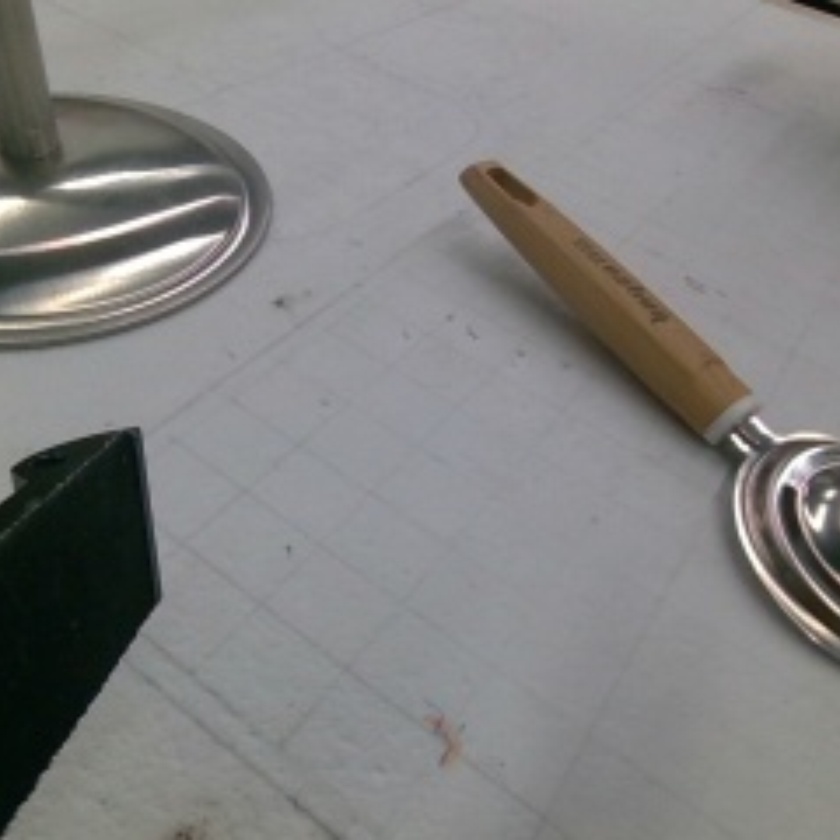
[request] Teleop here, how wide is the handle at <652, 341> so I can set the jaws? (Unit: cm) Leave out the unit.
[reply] 2.0
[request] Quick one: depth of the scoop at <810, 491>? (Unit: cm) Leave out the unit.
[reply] 20.0
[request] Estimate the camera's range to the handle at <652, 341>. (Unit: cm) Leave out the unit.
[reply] 21.9
